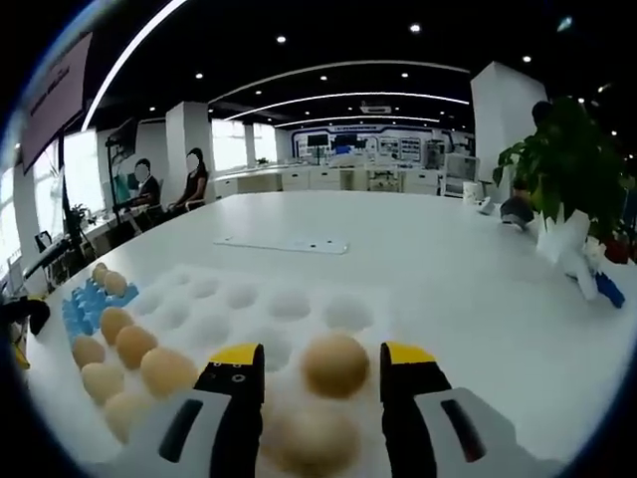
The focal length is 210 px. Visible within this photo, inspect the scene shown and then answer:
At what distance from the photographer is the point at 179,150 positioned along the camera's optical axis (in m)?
3.250

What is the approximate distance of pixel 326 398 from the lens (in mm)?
98

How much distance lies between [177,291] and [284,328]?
0.150 m

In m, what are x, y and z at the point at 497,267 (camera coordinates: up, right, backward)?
(-0.035, 0.299, -0.265)

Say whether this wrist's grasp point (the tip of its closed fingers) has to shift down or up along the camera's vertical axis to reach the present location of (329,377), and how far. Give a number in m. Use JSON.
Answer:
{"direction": "down", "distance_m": 0.019}

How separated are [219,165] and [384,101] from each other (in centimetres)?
505.3

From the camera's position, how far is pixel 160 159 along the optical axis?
3.565 meters

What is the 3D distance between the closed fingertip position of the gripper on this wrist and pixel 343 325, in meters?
0.033

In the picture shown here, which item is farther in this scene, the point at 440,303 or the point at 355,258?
the point at 355,258

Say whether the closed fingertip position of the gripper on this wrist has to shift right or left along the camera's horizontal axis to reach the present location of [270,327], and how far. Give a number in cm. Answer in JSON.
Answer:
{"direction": "left", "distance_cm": 5.3}

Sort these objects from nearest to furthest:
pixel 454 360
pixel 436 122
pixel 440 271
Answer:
pixel 454 360 < pixel 440 271 < pixel 436 122

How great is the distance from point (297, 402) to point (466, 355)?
0.506ft

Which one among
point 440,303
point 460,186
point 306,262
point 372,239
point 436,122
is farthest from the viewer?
point 436,122

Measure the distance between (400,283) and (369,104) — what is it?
6.689m

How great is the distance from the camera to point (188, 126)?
10.305ft

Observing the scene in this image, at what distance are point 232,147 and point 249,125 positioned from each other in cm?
96.8

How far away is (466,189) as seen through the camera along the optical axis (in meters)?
0.683

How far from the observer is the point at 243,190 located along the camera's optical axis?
10.164 ft

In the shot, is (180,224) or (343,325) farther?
(180,224)

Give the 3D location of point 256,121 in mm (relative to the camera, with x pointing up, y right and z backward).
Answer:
(4038, -2108, -5699)

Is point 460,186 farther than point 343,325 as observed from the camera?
Yes

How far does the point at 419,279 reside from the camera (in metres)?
0.264

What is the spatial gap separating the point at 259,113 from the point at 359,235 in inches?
256.51

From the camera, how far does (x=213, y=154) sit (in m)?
4.543

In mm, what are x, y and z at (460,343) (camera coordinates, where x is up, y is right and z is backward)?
(-93, 134, -156)

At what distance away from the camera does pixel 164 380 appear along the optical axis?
0.087m

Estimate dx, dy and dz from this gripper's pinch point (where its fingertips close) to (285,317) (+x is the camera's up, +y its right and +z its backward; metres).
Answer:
(-0.005, -0.042, -0.043)
